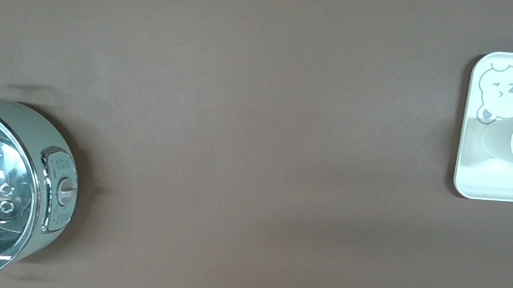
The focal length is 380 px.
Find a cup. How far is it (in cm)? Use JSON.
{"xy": [507, 138], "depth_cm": 50.3}
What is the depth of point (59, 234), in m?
0.578
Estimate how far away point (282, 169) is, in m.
0.595
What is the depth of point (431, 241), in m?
0.606
